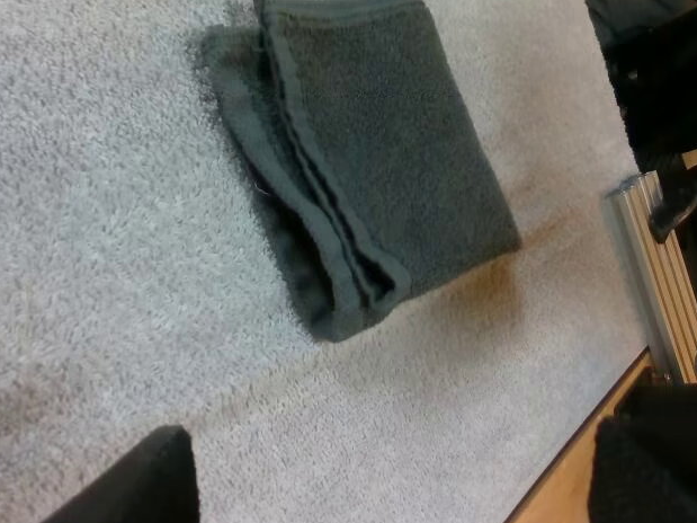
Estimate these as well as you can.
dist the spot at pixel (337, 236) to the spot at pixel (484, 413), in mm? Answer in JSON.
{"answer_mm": 149}
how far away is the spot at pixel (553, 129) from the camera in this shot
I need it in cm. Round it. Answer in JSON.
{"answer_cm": 47}
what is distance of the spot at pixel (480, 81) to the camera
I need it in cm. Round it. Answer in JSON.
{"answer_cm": 42}
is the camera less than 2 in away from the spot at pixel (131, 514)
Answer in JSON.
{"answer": false}
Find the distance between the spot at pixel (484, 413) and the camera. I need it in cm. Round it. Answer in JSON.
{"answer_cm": 37}
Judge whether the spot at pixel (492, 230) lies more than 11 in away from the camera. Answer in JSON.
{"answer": true}
